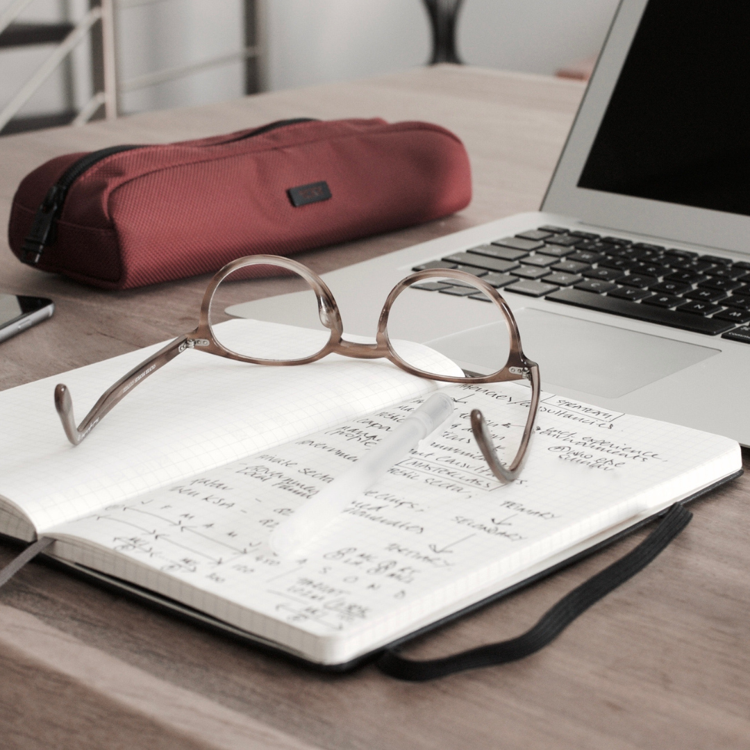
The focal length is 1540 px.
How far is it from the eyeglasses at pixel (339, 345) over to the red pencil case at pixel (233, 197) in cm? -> 19.8 centimeters
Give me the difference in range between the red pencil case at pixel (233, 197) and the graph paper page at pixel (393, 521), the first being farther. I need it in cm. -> 28.6 centimeters
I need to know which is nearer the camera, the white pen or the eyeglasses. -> The white pen
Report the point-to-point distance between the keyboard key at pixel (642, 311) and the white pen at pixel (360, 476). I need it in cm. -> 23.3 centimeters
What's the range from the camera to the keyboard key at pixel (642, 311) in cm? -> 68.2 centimeters
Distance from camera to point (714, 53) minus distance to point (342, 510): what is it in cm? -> 31.3 centimeters
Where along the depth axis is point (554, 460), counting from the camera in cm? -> 51.9 centimeters
